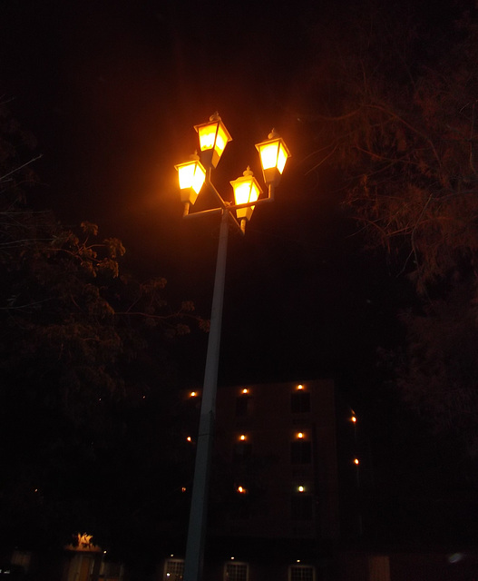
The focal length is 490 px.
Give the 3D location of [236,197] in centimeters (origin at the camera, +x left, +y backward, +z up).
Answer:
(4, -737, 139)

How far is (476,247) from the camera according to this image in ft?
28.0

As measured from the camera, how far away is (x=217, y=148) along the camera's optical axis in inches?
281

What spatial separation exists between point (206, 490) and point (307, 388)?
999 inches

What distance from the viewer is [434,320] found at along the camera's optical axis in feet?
37.5

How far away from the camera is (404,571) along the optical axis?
25.0 m

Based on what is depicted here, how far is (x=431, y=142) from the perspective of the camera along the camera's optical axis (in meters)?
7.46

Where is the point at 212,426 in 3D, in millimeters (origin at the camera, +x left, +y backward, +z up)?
(287, -5379, -1481)

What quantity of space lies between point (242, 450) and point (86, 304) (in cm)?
2212

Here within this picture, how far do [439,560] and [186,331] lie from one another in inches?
871

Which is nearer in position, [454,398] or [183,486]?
[454,398]

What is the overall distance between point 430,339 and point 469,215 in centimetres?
413

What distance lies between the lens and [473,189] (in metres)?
6.93

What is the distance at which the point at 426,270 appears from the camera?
28.2ft

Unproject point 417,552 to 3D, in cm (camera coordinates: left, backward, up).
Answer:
(-912, -2512, -1335)

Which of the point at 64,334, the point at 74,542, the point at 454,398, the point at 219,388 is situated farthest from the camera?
the point at 219,388

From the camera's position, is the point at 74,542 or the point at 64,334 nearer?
the point at 64,334

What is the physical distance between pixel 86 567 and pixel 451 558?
69.6ft

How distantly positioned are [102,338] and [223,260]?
406 cm

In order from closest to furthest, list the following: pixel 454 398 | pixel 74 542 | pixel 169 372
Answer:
pixel 454 398 < pixel 74 542 < pixel 169 372

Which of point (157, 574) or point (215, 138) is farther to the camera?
point (157, 574)

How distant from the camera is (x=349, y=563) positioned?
2561 cm

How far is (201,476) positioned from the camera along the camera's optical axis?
5004 mm
